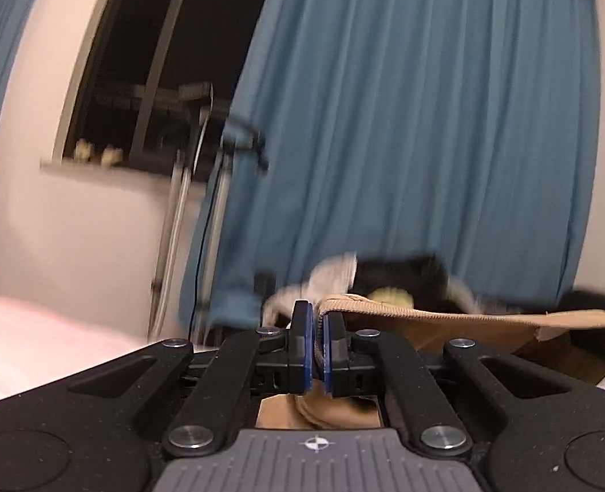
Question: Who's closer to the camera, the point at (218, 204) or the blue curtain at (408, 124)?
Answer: The point at (218, 204)

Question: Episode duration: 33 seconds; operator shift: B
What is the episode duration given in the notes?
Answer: The episode duration is 33 seconds.

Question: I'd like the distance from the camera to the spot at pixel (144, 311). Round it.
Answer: 1.6 m

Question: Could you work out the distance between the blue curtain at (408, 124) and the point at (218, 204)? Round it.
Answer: 0.8 m

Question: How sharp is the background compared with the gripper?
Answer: Blurrier than the gripper

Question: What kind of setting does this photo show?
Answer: It shows the inside of a room with pale walls, a window and long drapes.

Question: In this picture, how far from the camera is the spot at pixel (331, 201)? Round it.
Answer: 1.6 m

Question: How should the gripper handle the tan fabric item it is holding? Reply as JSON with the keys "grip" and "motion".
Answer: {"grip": "pinch the edge firmly without tearing it", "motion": "lift slowly and avoid snagging it"}

